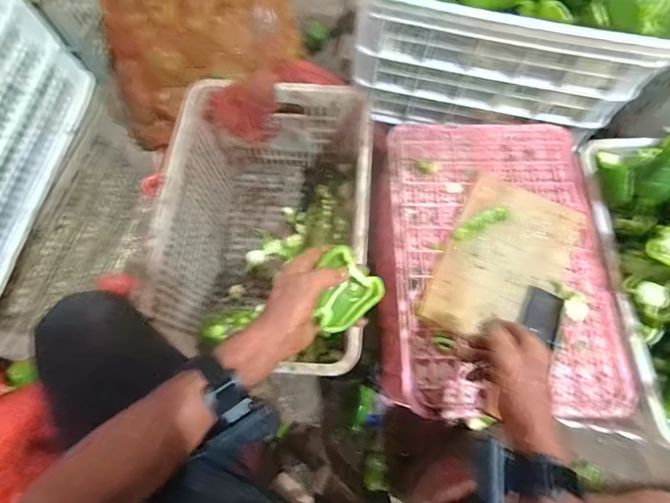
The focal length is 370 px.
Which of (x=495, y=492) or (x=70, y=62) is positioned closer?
(x=495, y=492)

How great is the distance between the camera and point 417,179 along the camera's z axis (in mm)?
669

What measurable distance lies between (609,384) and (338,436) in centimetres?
49.4

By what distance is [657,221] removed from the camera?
583 millimetres

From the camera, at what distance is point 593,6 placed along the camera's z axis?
22.38 inches

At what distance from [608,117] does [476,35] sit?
33.2 cm

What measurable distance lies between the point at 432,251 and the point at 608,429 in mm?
477

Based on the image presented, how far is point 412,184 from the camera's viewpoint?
2.190ft

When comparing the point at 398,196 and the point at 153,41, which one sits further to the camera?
the point at 153,41

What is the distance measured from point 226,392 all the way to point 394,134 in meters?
0.537

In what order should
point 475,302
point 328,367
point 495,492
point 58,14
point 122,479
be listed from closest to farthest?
point 122,479 < point 495,492 < point 328,367 < point 475,302 < point 58,14

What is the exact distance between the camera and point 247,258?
86.7cm

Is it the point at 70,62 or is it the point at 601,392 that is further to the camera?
the point at 70,62

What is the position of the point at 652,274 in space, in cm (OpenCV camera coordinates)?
(49.5, 3.5, 57.7)

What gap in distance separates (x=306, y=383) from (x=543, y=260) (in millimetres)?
526

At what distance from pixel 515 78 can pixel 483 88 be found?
0.192 ft

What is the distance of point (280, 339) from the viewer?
1.209 feet

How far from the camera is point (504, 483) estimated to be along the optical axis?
1.239ft

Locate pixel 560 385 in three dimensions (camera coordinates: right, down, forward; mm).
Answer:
(343, 205, 564)

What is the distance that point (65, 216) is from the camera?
2.351 ft

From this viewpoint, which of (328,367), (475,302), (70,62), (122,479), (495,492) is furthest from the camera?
(70,62)

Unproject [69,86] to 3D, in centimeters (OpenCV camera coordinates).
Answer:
(-47.2, -29.3, 65.6)

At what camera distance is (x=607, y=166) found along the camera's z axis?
64.3 centimetres
